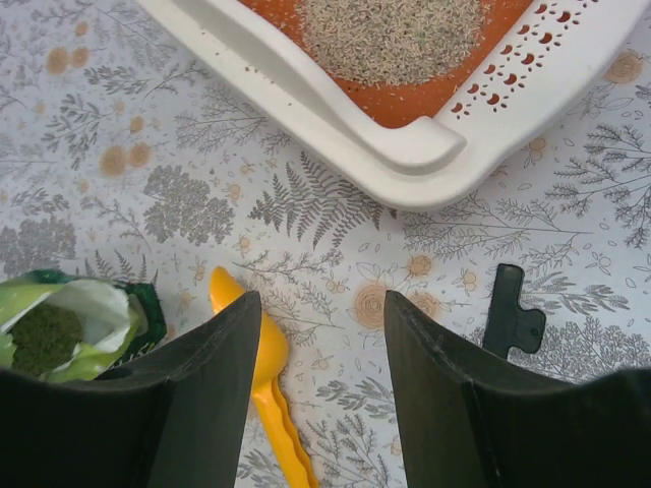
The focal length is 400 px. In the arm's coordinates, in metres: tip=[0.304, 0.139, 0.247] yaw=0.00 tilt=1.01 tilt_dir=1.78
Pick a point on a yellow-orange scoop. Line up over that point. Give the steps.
Yellow-orange scoop: pixel (268, 397)
Where the gripper would land: (404, 293)
Error right in the image ≈ -0.122 m
Error up in the image ≈ -0.095 m
Image right, in the arm's axes = (cos(yaw), sin(yaw)) = (cos(0.00), sin(0.00)) = (1.000, 0.000)
Image up, in the arm's axes = (-sin(yaw), cos(yaw)) = (0.000, 1.000)
Move = error right · image right + error up · image up = -0.122 · (1.000, 0.000) + (-0.095) · (0.000, 1.000) = (-0.122, -0.095) m
Target = tip + move = (0.304, 0.139) + (-0.122, -0.095) = (0.182, 0.044) m
Distance to move = √((-0.122)² + (-0.095)²) = 0.155 m
Lined up already (within 0.02 m)? 0.155 ≥ 0.02, so no
